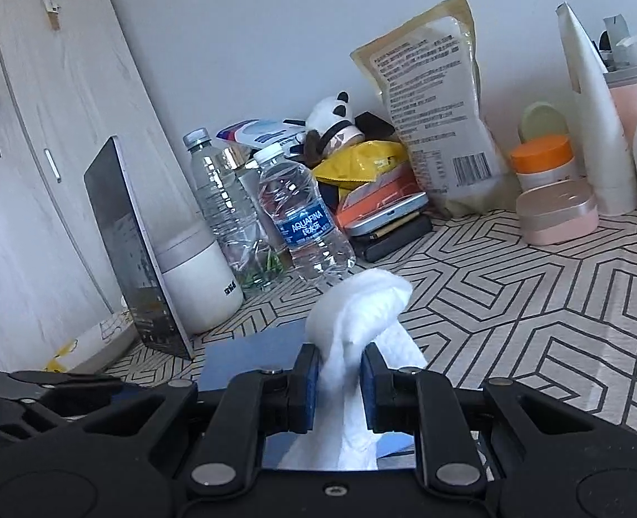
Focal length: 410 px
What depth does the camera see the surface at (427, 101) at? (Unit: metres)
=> 0.408
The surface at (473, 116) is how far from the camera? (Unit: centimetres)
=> 36.5
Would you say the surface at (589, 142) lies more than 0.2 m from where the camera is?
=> Yep.
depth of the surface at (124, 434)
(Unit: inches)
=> 2.9
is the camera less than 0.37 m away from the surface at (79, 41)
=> Nope.
